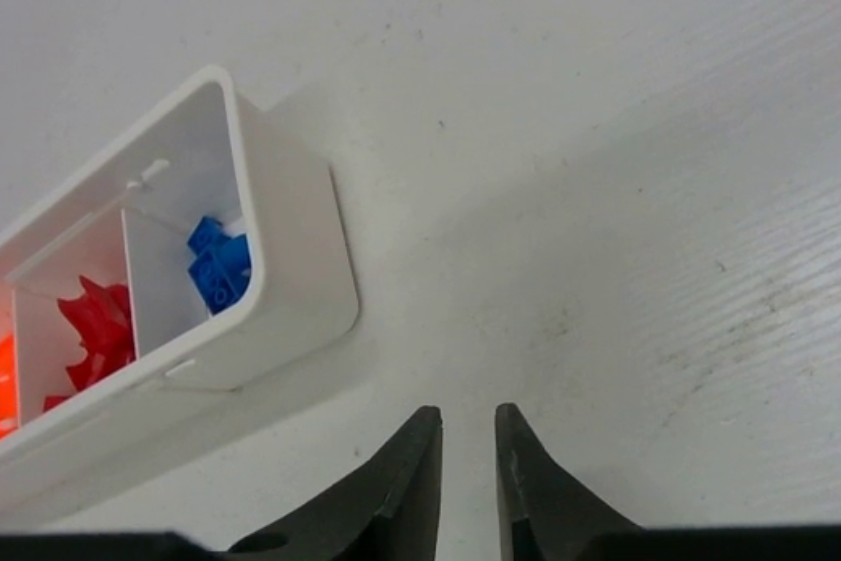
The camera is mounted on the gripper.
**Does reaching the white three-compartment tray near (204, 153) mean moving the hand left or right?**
Left.

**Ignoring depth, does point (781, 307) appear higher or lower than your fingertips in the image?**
Higher.

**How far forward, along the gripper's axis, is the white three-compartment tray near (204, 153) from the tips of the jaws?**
Roughly 0.137 m.

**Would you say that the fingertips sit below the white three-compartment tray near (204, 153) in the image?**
Yes.

